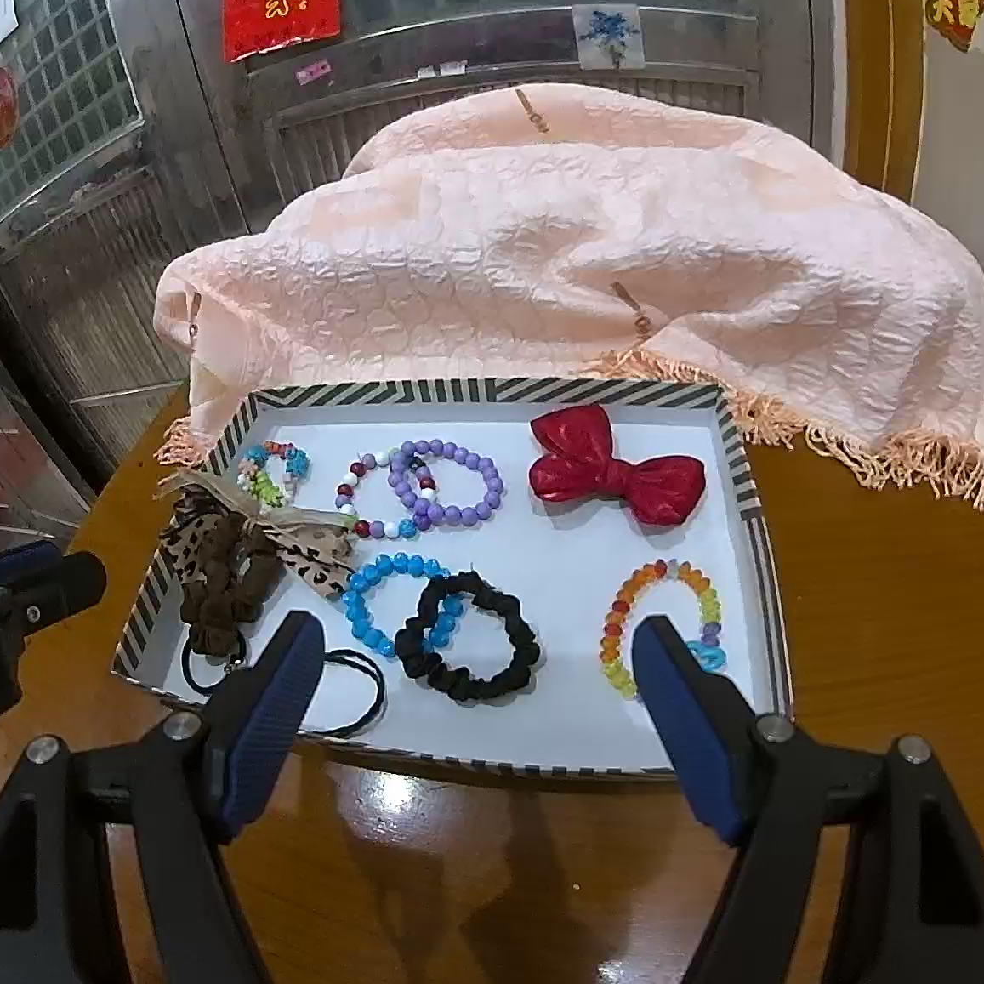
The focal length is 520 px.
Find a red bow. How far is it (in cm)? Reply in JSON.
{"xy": [664, 487], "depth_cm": 27.4}
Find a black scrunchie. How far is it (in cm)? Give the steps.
Position in the image: (456, 683)
Opposite edges: (417, 609), (530, 677)
Span in the image = √((530 - 417)² + (677 - 609)²) = 132 px
Real span ≈ 6.2 cm
Depth = focal length · real span / span in the image = 520 · 6.2 / 132 = 24.4 cm
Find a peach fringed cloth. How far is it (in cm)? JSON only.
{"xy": [640, 237], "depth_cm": 32.6}
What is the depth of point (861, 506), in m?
0.263
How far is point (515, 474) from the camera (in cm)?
31.6
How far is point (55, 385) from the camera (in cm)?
98.6
